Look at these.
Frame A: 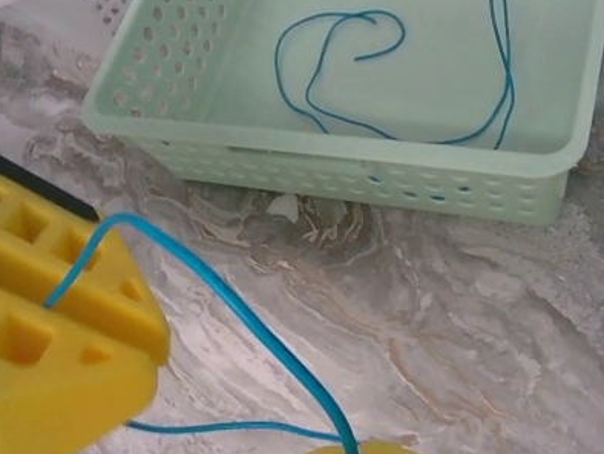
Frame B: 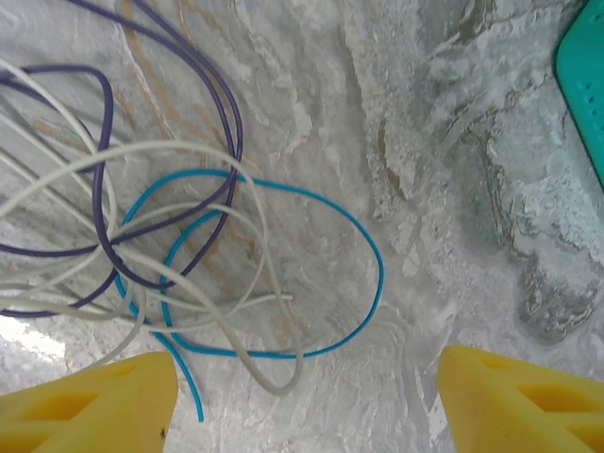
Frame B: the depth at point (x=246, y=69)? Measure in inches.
5.0
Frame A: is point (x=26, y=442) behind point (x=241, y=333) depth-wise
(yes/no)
no
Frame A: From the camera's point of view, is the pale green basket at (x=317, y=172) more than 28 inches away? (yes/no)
no
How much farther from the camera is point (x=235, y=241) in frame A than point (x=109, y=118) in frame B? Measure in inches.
10.0
